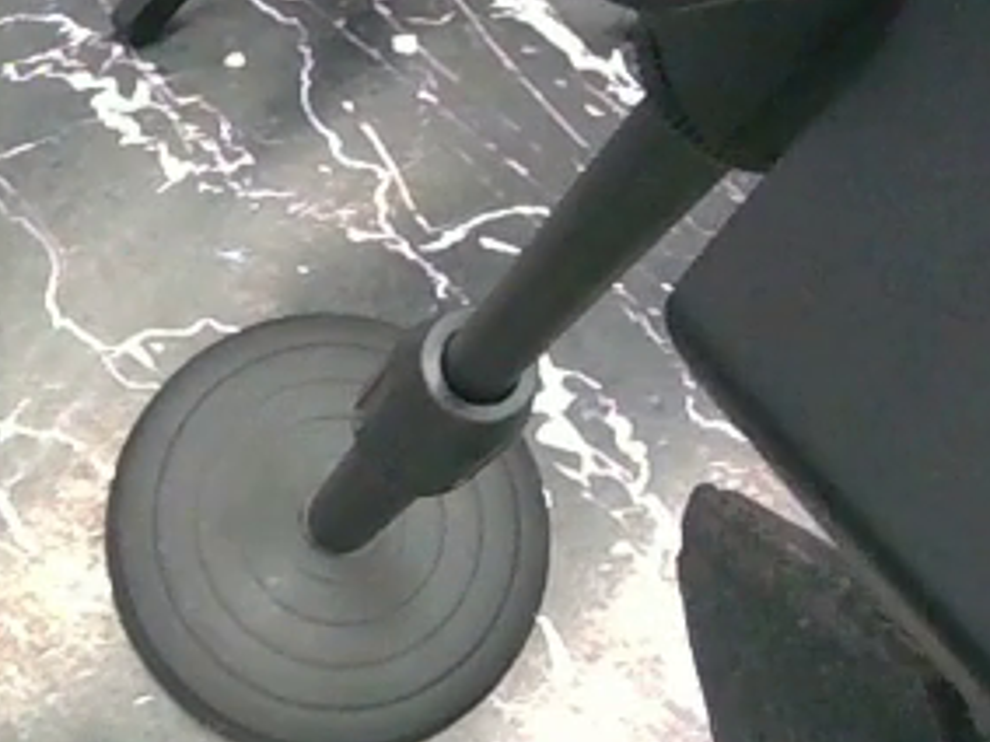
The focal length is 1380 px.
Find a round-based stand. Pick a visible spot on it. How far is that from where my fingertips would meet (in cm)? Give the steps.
Where the fingertips would meet: at (310, 518), depth ≈ 14.9 cm
Round-based stand: at (302, 652), depth ≈ 32.4 cm
Forward = object depth - fingertip depth = 32.4 - 14.9 = 17.5 cm
Right of the fingertips ≈ -0.4 cm
Down from the fingertips ≈ 5.3 cm
Total distance = √(forward² + right² + down²) = √(17.5² + (-0.4)² + 5.3²) = 18.3 cm
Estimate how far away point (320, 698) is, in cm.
32.2
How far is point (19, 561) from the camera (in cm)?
33.3
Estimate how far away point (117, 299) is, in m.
0.356
